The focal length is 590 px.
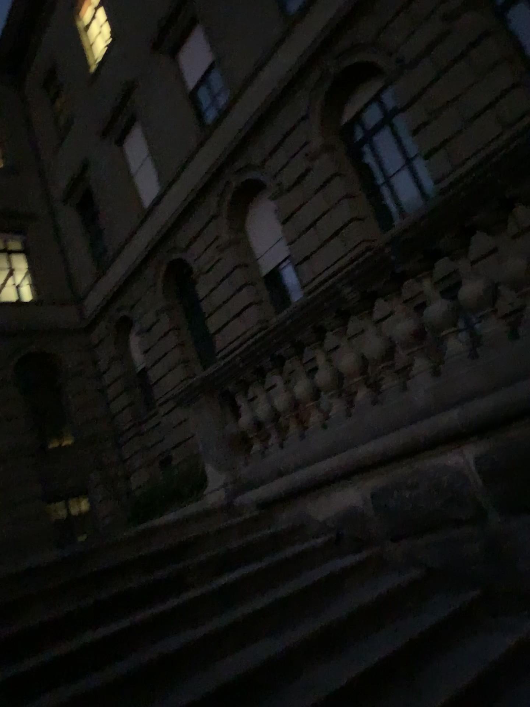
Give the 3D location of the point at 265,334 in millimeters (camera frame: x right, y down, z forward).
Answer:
(11, -93, 4609)

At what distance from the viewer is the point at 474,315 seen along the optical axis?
130 inches

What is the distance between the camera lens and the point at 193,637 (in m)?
2.84

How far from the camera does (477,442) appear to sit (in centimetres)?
314

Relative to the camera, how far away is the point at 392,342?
381cm

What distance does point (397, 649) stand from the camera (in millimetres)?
2721

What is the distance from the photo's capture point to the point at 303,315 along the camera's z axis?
4.25 metres

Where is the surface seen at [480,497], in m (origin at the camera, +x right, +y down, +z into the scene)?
(1.16, 0.81, 3.13)

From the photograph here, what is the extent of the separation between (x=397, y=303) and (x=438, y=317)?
1.02ft

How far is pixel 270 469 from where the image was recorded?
4656 millimetres

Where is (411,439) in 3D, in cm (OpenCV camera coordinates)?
(86, 54, 339)

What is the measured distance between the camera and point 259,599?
315cm

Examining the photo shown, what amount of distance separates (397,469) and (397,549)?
470 millimetres

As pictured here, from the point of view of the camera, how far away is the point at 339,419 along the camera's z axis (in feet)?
13.6
